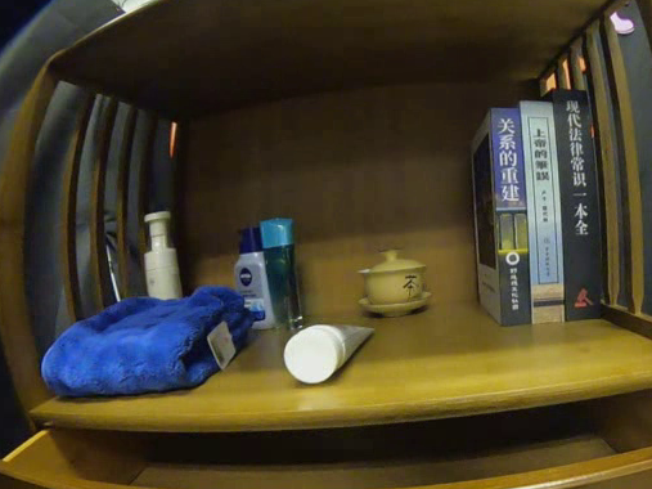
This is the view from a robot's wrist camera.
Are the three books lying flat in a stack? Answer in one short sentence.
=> No, the three books are standing upright side by side.
Kindly provide the distance between the point at (610, 162) and the white pump bottle at (161, 258).
=> 22 inches
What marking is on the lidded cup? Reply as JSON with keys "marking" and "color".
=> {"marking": "Chinese character", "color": "black"}
The countertop at (462, 371) — depth?
=> 10 inches
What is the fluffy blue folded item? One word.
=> Towel
